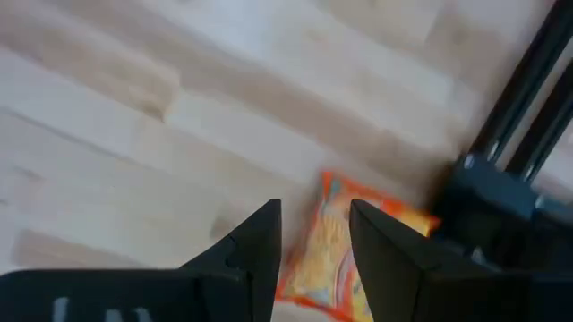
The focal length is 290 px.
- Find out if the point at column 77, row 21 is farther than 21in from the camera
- Nope
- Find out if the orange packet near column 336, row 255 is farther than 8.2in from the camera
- Yep
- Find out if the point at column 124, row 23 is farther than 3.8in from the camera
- Yep
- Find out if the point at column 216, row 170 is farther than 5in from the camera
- Yep
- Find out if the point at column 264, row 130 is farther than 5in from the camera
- Yep
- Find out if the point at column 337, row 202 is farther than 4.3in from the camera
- Yep
